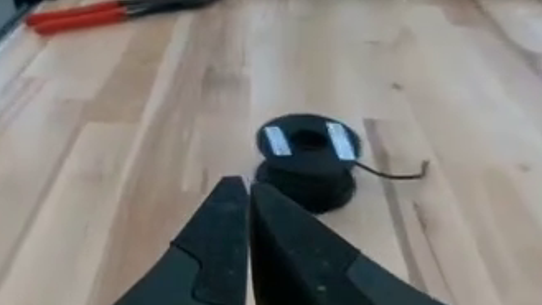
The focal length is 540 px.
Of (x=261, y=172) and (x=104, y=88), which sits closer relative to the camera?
(x=261, y=172)

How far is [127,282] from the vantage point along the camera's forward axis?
28.8 centimetres

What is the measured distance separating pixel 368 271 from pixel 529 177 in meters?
0.35

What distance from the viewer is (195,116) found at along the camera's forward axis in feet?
1.41

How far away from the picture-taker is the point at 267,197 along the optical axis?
0.10 metres

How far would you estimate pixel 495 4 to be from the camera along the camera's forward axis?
26.20 inches

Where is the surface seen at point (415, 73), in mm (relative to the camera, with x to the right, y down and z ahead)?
(132, -74, 510)

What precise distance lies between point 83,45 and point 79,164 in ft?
0.70

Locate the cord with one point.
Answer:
[303, 190]

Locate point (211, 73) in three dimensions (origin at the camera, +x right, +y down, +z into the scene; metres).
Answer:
(-0.056, -0.074, 0.494)

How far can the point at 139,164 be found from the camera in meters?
0.37

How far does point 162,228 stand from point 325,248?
10.18 inches

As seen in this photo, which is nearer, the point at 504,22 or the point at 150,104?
the point at 150,104

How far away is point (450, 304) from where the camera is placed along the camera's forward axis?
0.970ft

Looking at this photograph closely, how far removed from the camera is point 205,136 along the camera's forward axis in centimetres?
40.9

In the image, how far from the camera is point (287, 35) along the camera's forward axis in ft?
1.87

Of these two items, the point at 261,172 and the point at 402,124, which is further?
the point at 402,124

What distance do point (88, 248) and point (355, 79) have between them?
0.29m
